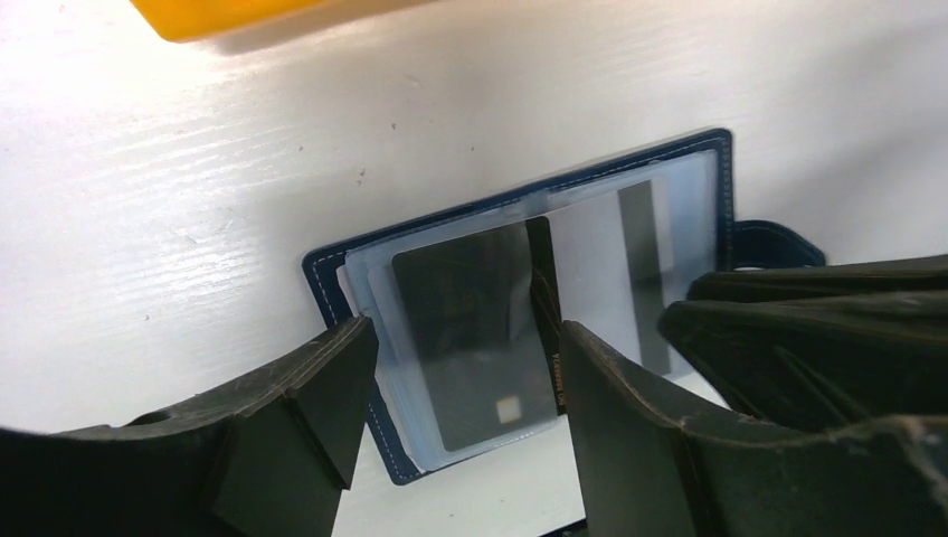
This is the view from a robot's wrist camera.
What's the along-axis gap between the gripper tips and the card holder @ 584,248 (centimetres)?
The card holder @ 584,248: 4cm.
Relative to the gripper, how far over to the left or right is the card holder @ 584,248 (centimetres)?
It comes to 4cm right.
